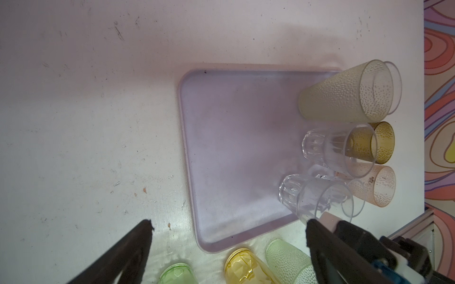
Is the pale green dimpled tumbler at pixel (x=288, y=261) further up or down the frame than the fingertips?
down

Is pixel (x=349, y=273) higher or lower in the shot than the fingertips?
lower

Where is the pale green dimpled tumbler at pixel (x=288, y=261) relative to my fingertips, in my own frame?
9.8 cm right, 19.4 cm down, 8.4 cm forward

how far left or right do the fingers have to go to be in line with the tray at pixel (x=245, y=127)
3.0 cm right

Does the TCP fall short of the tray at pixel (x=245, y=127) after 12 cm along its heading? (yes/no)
yes

